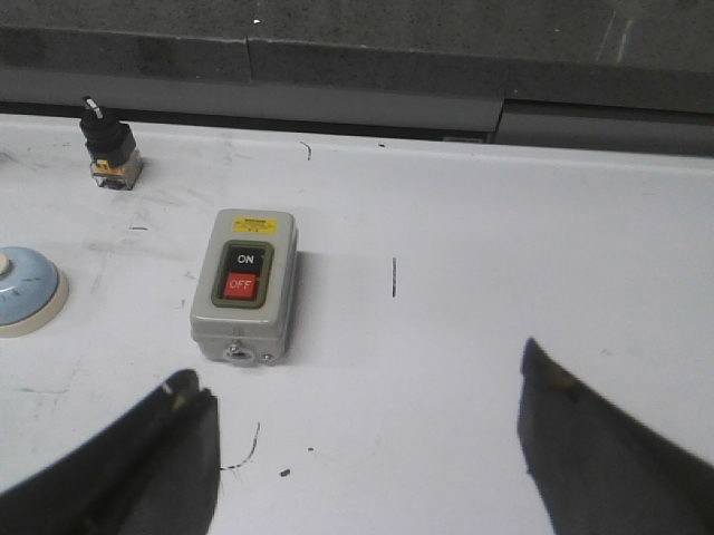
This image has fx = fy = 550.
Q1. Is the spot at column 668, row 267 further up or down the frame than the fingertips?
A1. Up

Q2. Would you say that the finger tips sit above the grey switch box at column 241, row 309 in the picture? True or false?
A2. False

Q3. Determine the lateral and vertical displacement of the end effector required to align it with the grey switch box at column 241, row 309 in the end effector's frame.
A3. Left: 7.3 cm / down: 7.8 cm

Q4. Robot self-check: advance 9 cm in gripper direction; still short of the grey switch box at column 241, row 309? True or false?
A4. True

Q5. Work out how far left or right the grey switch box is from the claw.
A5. Left: 7.3 cm

